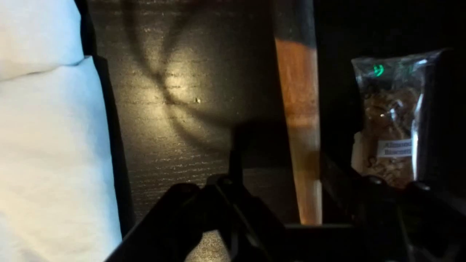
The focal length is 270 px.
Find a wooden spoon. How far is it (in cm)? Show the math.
Location: (300, 91)
Edge pixels: (284, 113), (319, 110)
Apparent size = √((319 - 284)² + (113 - 110)²) = 35 px
Physical size ≈ 1.9 cm
Depth = focal length · physical size / apparent size = 270 · 1.9 / 35 = 14.7 cm
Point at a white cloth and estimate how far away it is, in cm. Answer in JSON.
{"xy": [54, 153], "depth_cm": 16.0}
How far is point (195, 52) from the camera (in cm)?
16.3
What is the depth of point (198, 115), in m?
0.175
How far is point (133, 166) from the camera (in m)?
0.190
